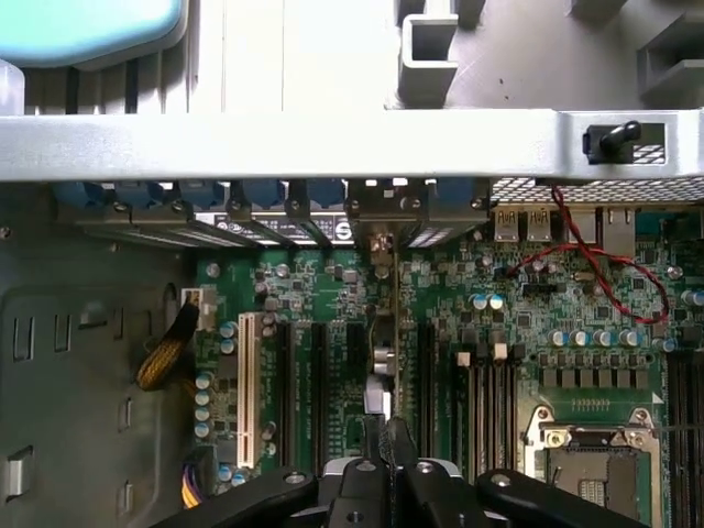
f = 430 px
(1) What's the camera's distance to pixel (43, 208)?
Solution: 14.6cm.
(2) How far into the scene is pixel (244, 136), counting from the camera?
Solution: 10.7cm.
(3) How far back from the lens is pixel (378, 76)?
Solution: 27.6cm.
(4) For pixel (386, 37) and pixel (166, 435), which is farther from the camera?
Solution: Pixel (386, 37).
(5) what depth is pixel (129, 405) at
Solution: 20.1cm.
